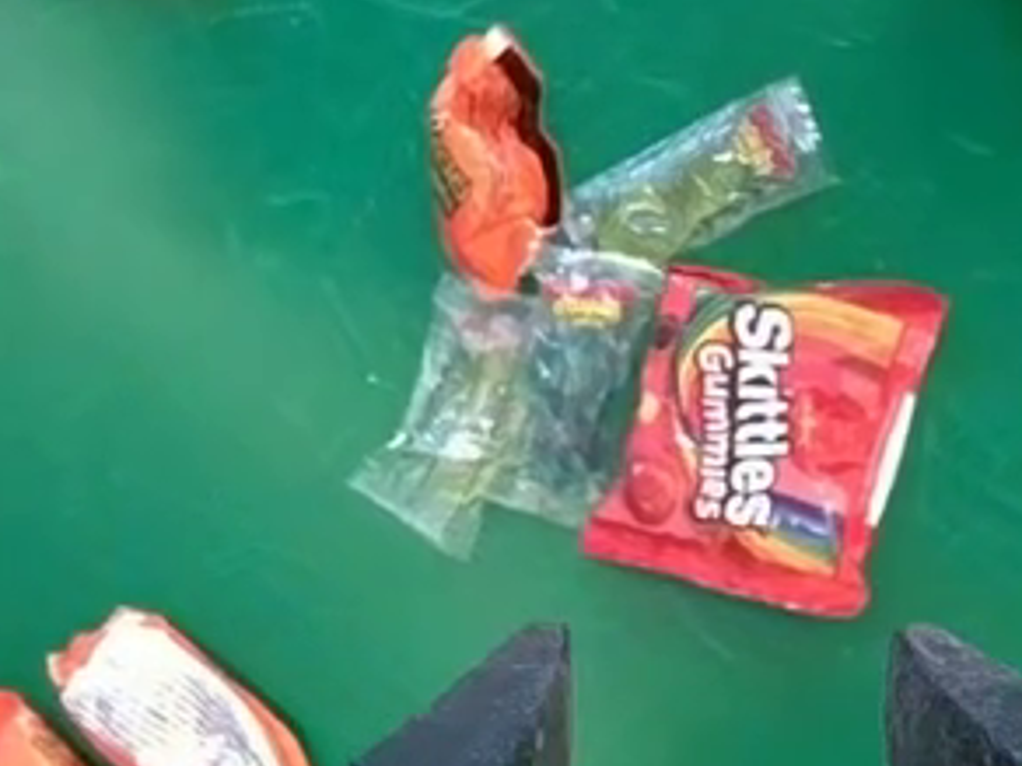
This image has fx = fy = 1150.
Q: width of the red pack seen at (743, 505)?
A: approx. 2.7 in
